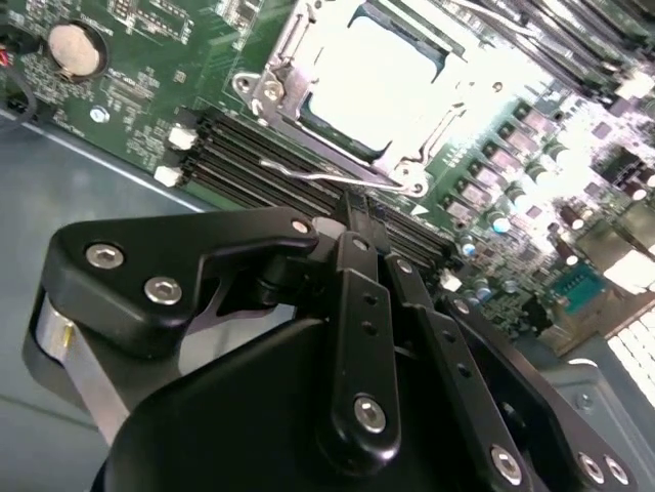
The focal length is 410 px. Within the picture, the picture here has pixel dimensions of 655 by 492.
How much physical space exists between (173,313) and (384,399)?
3.8 centimetres

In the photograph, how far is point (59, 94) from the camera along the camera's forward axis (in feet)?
0.596

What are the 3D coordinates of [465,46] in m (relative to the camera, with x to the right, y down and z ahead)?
(0.056, -0.079, 0.162)

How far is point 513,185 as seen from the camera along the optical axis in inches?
7.72

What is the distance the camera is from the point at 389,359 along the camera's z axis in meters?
0.077

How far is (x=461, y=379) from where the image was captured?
3.12 inches

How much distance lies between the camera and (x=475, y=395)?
77mm

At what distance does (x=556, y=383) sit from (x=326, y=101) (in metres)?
0.168

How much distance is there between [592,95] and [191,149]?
0.556 ft

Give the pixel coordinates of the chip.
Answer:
(374,83)

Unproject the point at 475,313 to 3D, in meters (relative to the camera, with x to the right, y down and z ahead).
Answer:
(0.044, 0.020, 0.119)

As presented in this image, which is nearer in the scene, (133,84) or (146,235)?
(146,235)

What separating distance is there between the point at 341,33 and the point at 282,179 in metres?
0.070

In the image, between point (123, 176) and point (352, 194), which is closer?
point (352, 194)

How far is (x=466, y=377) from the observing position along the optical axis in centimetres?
8.3

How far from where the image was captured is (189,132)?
0.172m

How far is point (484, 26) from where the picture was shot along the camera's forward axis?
0.159 metres

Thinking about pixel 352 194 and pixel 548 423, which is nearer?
pixel 548 423
